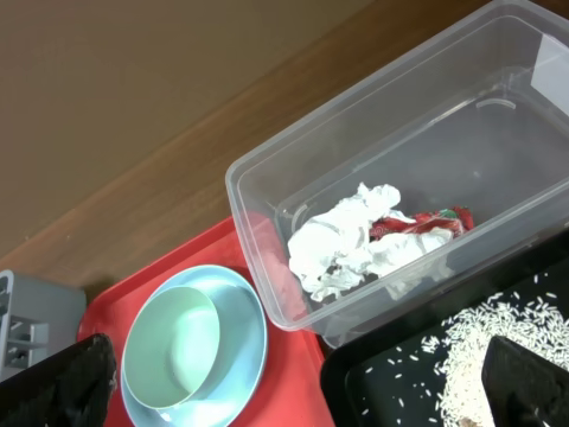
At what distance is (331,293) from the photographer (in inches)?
14.46

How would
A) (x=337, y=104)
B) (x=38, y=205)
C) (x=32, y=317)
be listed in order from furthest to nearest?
(x=38, y=205) → (x=32, y=317) → (x=337, y=104)

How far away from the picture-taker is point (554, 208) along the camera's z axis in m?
0.279

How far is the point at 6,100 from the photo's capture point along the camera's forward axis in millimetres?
510

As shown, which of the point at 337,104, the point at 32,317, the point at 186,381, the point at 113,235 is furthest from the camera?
the point at 113,235

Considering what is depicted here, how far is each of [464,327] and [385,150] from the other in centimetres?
20.6

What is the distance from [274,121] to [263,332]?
298 mm

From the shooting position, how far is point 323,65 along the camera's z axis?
55.6cm

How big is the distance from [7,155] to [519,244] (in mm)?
658

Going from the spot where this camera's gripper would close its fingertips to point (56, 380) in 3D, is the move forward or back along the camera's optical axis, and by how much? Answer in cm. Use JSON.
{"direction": "back", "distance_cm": 2.0}

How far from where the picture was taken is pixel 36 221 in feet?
2.181

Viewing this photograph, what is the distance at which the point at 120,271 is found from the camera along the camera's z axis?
542 mm

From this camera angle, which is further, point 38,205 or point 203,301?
point 38,205

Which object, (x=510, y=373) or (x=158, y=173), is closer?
(x=510, y=373)

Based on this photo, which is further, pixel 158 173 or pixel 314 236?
pixel 158 173

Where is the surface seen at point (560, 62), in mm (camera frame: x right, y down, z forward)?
(237, -130, 318)

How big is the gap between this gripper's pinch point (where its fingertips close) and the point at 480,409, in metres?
0.271

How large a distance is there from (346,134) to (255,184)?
0.108 m

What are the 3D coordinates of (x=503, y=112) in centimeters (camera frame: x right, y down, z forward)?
(23.1, -10.7, 39.5)

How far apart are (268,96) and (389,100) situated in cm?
24.1

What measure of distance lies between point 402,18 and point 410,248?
0.364m

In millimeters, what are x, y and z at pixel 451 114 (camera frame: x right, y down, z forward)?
(185, -110, 419)

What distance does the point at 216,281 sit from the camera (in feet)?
1.453

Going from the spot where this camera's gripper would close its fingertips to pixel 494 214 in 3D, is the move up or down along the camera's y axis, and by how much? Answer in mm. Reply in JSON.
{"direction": "up", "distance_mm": 34}

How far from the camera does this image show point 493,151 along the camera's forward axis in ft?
1.249

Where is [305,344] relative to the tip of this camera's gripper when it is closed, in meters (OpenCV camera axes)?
(0.017, 0.093, 0.280)

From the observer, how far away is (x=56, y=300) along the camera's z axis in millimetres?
494
